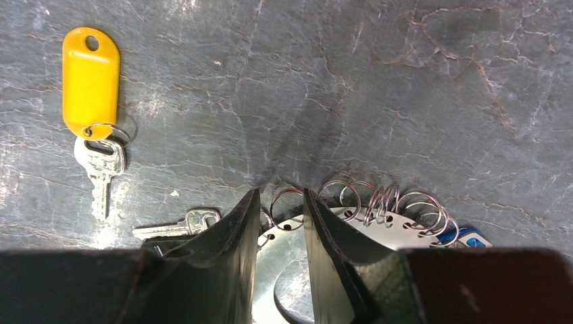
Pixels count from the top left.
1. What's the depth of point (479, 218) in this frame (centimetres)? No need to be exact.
~17 cm.
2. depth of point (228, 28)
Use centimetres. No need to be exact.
~12 cm.
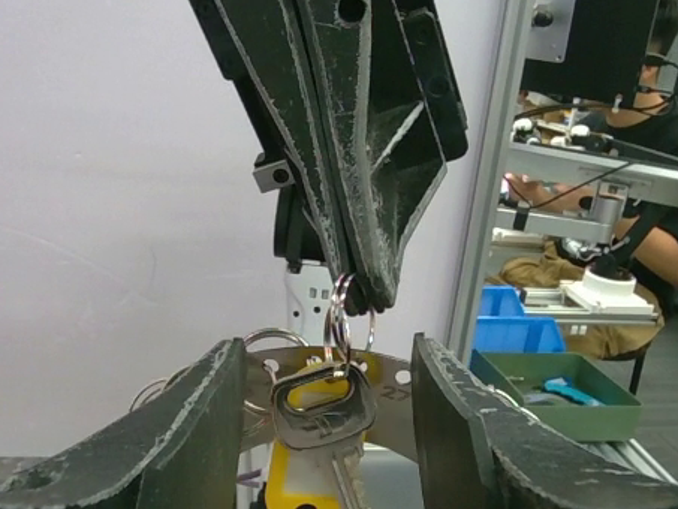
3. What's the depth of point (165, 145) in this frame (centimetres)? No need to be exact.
~76 cm.
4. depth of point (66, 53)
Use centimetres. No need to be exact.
~72 cm.
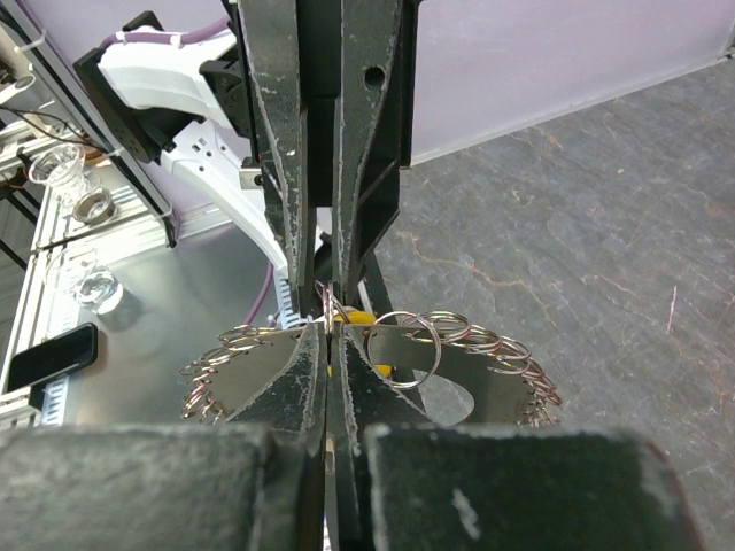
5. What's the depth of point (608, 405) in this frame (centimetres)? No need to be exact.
~55 cm.
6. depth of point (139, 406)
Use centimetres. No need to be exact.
~66 cm.
